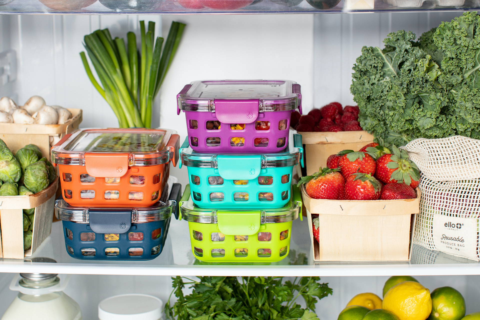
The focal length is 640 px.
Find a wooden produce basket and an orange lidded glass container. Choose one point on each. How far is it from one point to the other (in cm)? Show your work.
Wooden produce basket: at (363, 228), depth ≈ 80.8 cm
Orange lidded glass container: at (114, 165), depth ≈ 79.6 cm
Offset across the image ≈ 31.9 cm
Depth offset = 80.8 − 79.6 = 1.2 cm
Straight-line distance = √(offset across the image² + depth offset²) = √(31.9² + 1.2²) = 31.9 cm
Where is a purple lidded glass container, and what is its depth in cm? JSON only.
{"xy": [239, 114], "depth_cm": 78.9}
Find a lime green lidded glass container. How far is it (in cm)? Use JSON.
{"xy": [240, 231], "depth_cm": 80.6}
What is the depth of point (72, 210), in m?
0.815
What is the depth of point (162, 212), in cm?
82.9
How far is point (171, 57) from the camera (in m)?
1.047
